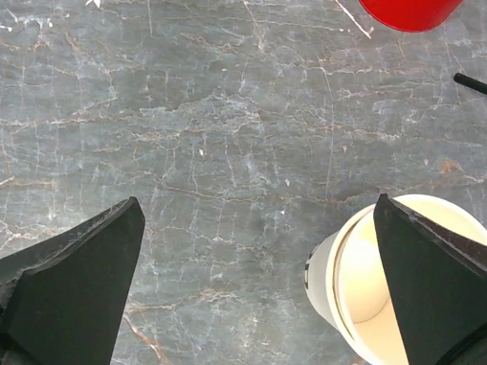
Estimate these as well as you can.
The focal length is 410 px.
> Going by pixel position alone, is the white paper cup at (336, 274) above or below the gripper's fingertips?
Below.
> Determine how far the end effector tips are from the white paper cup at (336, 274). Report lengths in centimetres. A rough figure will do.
Roughly 8 cm.
